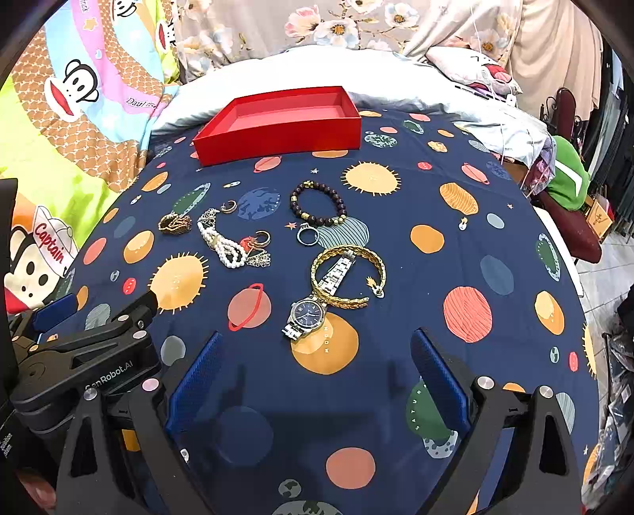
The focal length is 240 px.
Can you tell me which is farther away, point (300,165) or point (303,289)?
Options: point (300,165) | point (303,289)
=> point (300,165)
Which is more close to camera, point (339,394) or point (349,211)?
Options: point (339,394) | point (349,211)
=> point (339,394)
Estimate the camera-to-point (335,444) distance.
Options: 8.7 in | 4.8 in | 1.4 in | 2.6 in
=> 4.8 in
